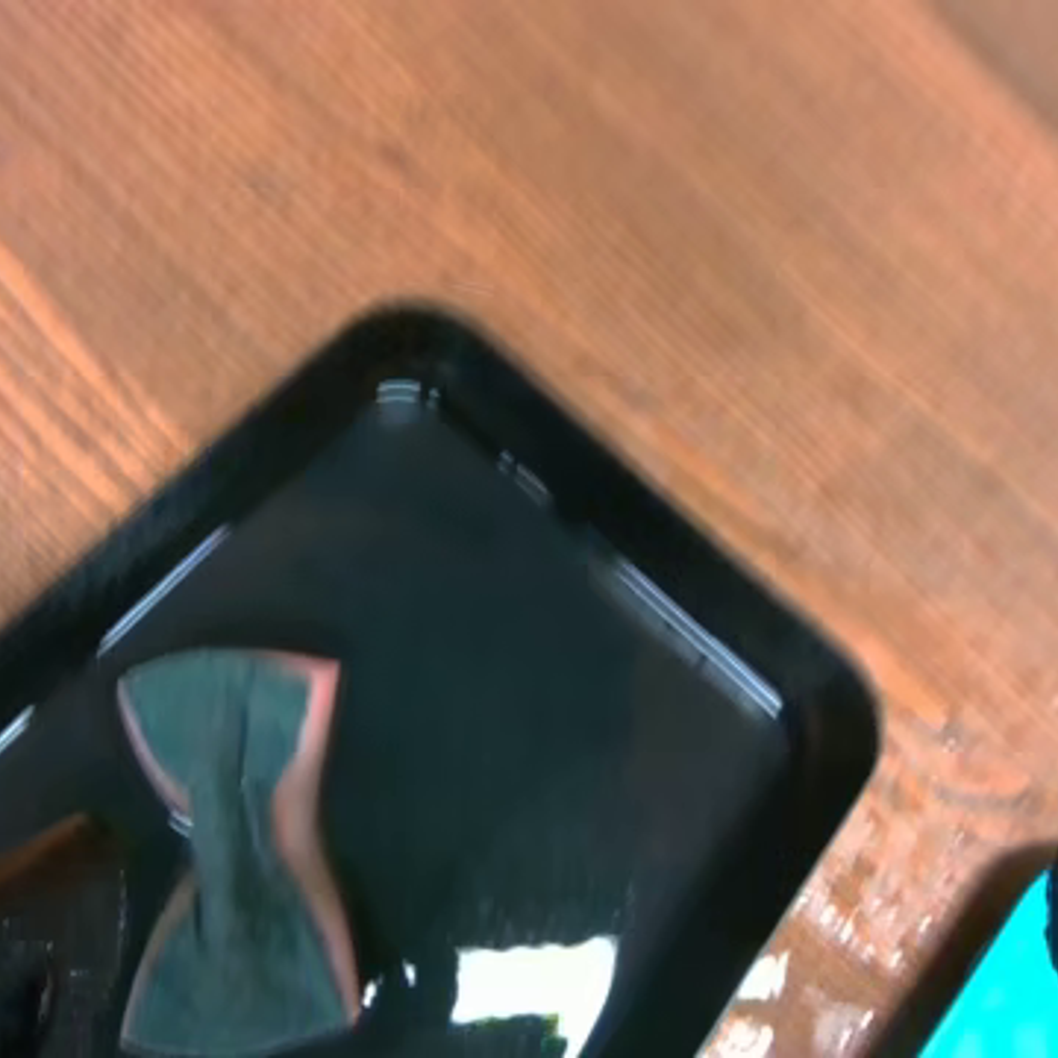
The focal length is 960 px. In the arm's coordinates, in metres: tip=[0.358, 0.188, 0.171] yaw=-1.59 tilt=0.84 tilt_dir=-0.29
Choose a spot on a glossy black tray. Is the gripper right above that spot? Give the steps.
Glossy black tray: at (562, 733)
Going straight down, the gripper lands at: (395, 866)
Gap right in the picture ≈ 0.044 m
Gap up in the picture ≈ 0.037 m
Picture right, in the arm's axes = (cos(yaw), sin(yaw)) = (cos(-1.59), sin(-1.59)) = (-0.019, -1.000)
Picture up, in the arm's axes = (-sin(yaw), cos(yaw)) = (1.000, -0.019)
Move = gap right · picture right + gap up · picture up = 0.044 · (-0.019, -1.000) + 0.037 · (1.000, -0.019) = (0.036, -0.045) m
Target = tip + move = (0.358, 0.188) + (0.036, -0.045) = (0.394, 0.143) m
Distance to move = √(0.036² + (-0.045)²) = 0.058 m
Lined up (within 0.02 m)? 0.058 ≥ 0.02, so no
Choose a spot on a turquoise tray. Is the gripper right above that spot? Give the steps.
Turquoise tray: at (985, 985)
Going straight down, the gripper lands at: (395, 866)
Gap right in the picture ≈ 0.178 m
Gap up in the picture ≈ -0.033 m
Picture right, in the arm's axes = (cos(yaw), sin(yaw)) = (cos(-1.59), sin(-1.59)) = (-0.019, -1.000)
Picture up, in the arm's axes = (-sin(yaw), cos(yaw)) = (1.000, -0.019)
Move = gap right · picture right + gap up · picture up = 0.178 · (-0.019, -1.000) + (-0.033) · (1.000, -0.019) = (-0.036, -0.177) m
Target = tip + move = (0.358, 0.188) + (-0.036, -0.177) = (0.322, 0.011) m
Distance to move = √((-0.036)² + (-0.177)²) = 0.181 m
Lined up (within 0.02 m)? 0.181 ≥ 0.02, so no
